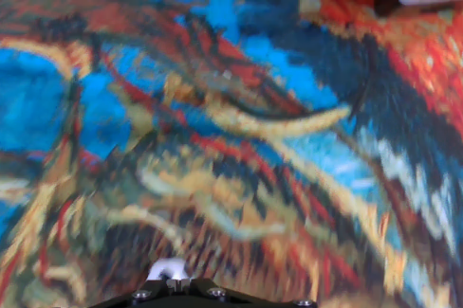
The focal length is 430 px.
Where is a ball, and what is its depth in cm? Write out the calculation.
Position in the image: (165, 270)
Opposite edges: (149, 269), (184, 268)
Size in the image = sqrt((184 - 149)**2 + (269 - 268)**2) = 35 px
Actual size ~ 2.5 cm
Depth = focal length * actual size / size in the image = 430 * 2.5 / 35 = 30.7 cm
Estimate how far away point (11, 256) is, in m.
0.338
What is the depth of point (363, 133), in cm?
32.4
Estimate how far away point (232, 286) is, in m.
0.335
